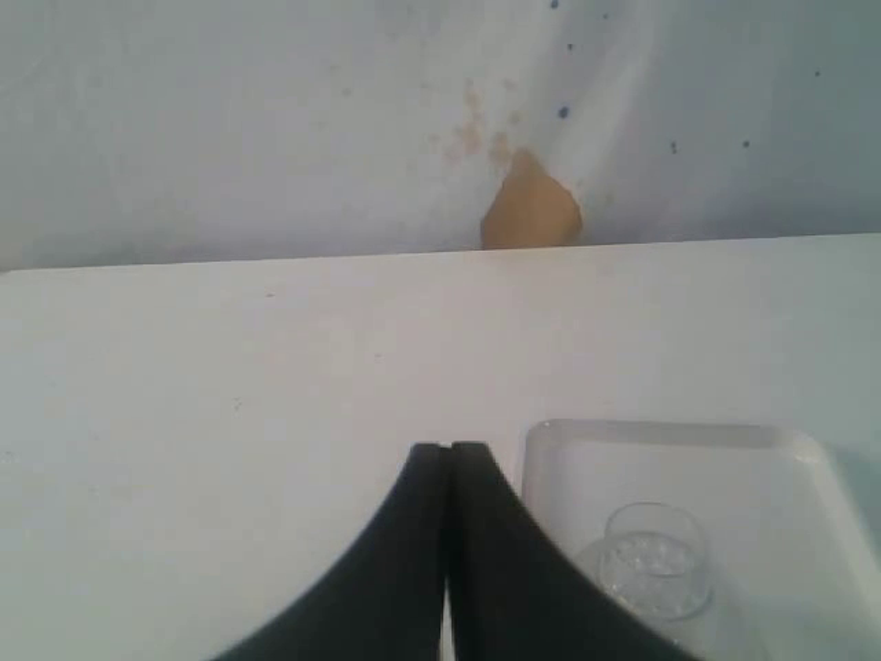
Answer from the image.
Input: how far do the fingers have to go forward to get to the white tray located at (763, 489)
Roughly is fine.
Output: 22cm
Input: In this wrist-cam shot, should you move up or down to point straight at the white tray located at (763, 489)?
Output: down
Input: Need the left-right offset of the white tray located at (763, 489) wrt the fingertips. Roughly is fine.
Output: right 18cm
